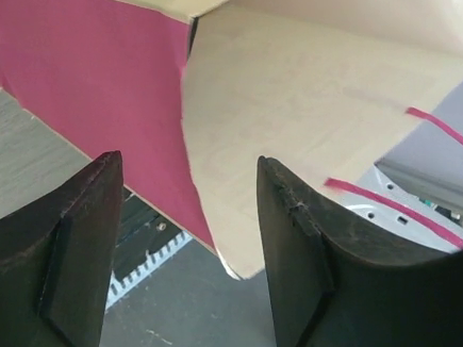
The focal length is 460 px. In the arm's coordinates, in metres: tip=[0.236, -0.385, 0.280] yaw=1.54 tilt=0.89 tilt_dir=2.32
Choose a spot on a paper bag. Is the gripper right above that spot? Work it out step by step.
Paper bag: at (153, 16)
Spot straight below the gripper: (157, 146)
Offset right in the picture ≈ -0.010 m
Offset up in the picture ≈ 0.047 m
Picture right, in the arm's axes = (cos(yaw), sin(yaw)) = (cos(1.54), sin(1.54)) = (0.031, 1.000)
Picture up, in the arm's axes = (-sin(yaw), cos(yaw)) = (-1.000, 0.031)
Move = offset right * picture right + offset up * picture up = -0.010 * (0.031, 1.000) + 0.047 * (-1.000, 0.031) = (-0.047, -0.009) m
Goal = tip + move = (0.236, -0.385) + (-0.047, -0.009) = (0.189, -0.394) m
Distance to move = sqrt((-0.047)^2 + (-0.009)^2) = 0.048 m
Lined up (within 0.02 m)? 0.048 >= 0.02, so no
